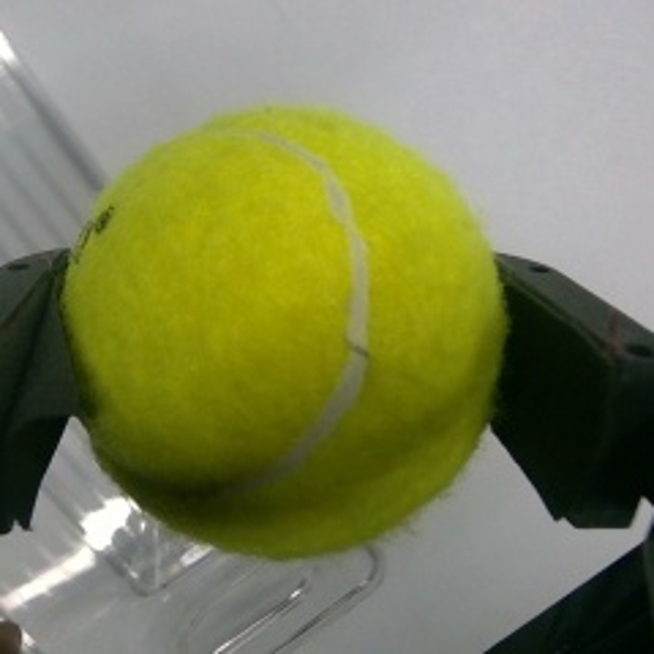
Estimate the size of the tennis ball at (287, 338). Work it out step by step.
True size ≈ 6.9 cm
Edge pixels: (245, 114), (328, 550)
Size in pixels = sqrt((328 - 245)^2 + (550 - 114)^2) = 444 px
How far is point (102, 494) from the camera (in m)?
0.237
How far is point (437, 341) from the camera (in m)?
0.081
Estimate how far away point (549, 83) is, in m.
0.230
